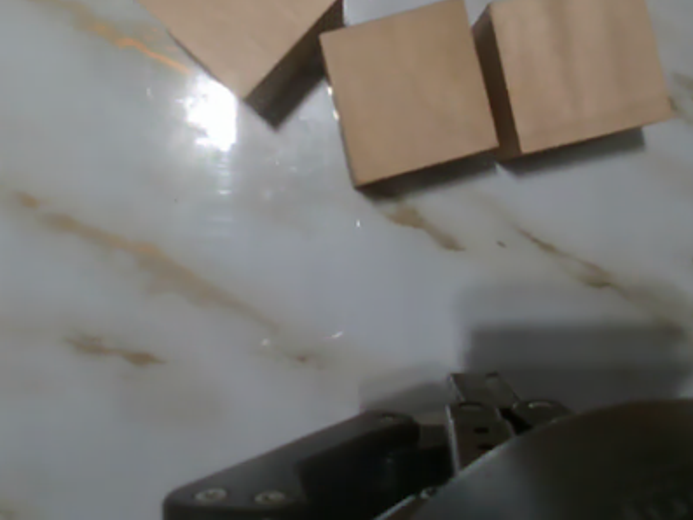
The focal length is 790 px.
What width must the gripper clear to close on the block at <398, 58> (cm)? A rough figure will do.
6 centimetres
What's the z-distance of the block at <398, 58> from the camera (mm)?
305 millimetres
